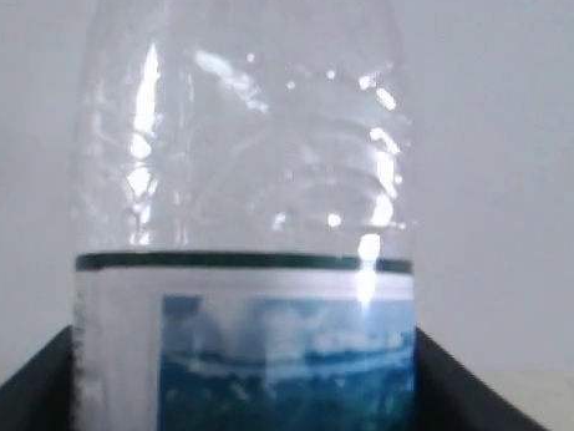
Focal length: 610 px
<question>Along the viewing direction, how far away is the point at (392, 405) (centimetres)? No need to be exact. Reply in plain English.</question>
<answer>The depth of the point at (392, 405) is 9 cm.</answer>
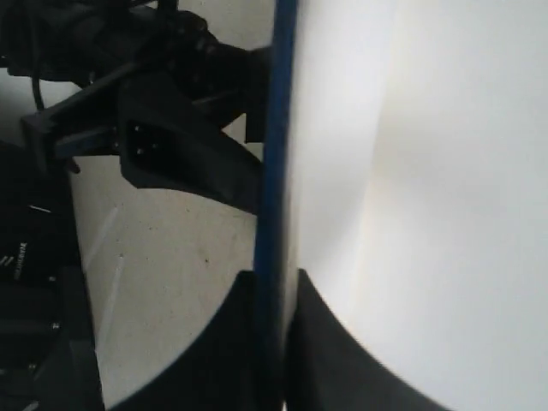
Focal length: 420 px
<question>Along the viewing direction, how far away is the point at (161, 356) (centimetres)? No need to be exact. Reply in plain English.</question>
<answer>The depth of the point at (161, 356) is 40 cm.</answer>
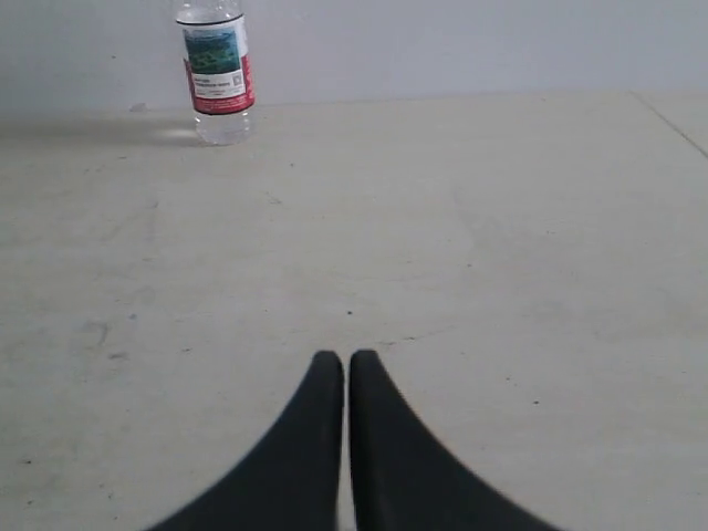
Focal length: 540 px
<question>Along the viewing direction, how far away is the point at (162, 284) (centimetres)? No need to be exact. Reply in plain English.</question>
<answer>The depth of the point at (162, 284) is 41 cm.</answer>
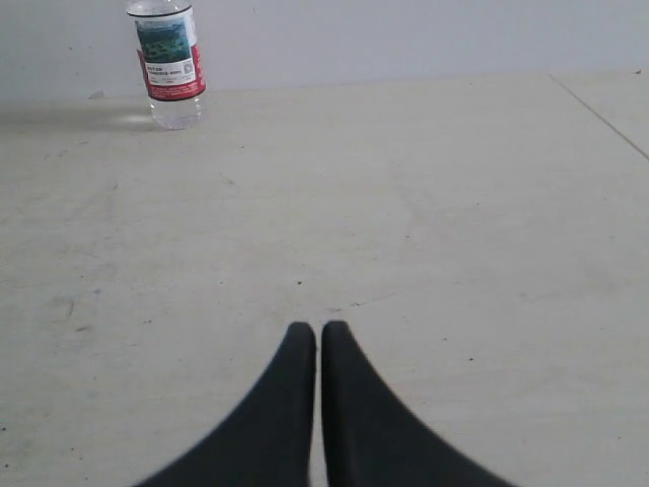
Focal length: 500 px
<question>Along the viewing direction, how far away is the point at (87, 458) (centimetres)? No need to be exact. Reply in plain English.</question>
<answer>The depth of the point at (87, 458) is 27 cm.</answer>
